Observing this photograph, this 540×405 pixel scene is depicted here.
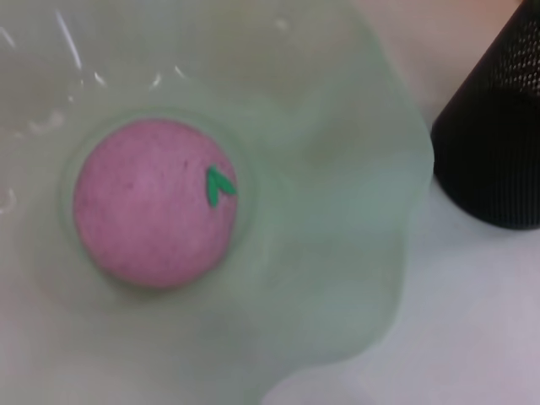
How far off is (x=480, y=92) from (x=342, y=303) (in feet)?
0.34

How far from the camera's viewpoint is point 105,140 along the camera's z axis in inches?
7.79

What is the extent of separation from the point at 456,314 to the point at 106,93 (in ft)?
0.65

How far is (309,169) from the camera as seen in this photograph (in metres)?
0.24

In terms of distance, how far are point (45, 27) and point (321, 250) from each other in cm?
16.0

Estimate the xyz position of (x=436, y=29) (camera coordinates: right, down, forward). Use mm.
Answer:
(99, -101, 299)

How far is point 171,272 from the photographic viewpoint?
7.57 inches

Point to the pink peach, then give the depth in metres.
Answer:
[156, 203], 0.181 metres

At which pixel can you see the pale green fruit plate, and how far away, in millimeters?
[337,254], 213 millimeters

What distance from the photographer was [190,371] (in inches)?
7.87

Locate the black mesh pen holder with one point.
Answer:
[498, 143]

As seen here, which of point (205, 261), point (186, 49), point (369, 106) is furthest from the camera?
point (186, 49)

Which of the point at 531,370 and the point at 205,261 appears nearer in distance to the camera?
the point at 205,261

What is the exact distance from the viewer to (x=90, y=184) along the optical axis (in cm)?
18.6

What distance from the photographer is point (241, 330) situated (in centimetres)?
20.8

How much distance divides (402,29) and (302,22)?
0.08 metres

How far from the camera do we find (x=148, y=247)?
0.18 meters

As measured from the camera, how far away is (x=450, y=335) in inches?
9.00

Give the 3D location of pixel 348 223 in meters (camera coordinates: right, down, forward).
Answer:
(0.036, 0.008, 0.217)
